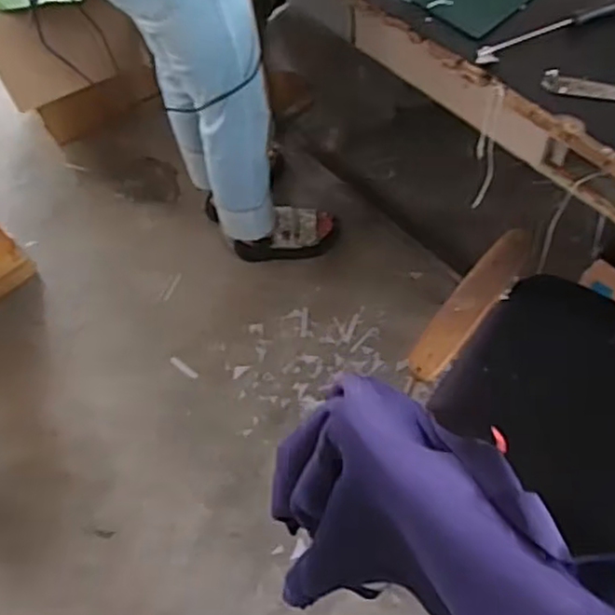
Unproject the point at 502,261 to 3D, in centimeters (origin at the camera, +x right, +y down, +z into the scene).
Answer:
(29.4, -7.0, 102.2)

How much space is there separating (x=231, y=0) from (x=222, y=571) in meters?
1.099

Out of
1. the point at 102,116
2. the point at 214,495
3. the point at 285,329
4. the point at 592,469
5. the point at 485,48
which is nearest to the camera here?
the point at 485,48

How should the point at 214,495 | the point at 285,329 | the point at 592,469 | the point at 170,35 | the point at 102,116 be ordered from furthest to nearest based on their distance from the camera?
1. the point at 102,116
2. the point at 285,329
3. the point at 214,495
4. the point at 592,469
5. the point at 170,35

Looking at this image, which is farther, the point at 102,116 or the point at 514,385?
the point at 102,116

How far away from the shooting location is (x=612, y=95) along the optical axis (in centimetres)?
96.2

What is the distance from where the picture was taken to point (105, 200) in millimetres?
1905

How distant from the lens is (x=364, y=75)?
186.0 cm

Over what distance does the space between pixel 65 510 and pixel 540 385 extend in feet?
3.393

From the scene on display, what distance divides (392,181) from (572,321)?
84.1 cm

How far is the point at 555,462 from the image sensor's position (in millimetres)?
1324

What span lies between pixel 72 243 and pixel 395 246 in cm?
84.9

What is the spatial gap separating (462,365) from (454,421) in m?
0.092

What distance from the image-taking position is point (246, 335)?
171.4cm

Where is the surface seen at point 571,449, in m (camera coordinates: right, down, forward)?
(0.509, 0.273, 1.311)

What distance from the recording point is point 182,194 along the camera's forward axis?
194.9cm

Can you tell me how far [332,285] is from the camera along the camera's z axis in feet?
5.753

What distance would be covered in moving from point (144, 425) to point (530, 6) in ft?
3.868

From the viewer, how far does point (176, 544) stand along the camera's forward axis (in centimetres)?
149.4

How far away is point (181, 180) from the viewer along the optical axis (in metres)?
1.986

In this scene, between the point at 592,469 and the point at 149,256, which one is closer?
the point at 592,469

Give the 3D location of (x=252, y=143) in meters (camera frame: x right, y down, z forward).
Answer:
(-0.107, -0.328, 1.377)

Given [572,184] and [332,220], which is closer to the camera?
[572,184]
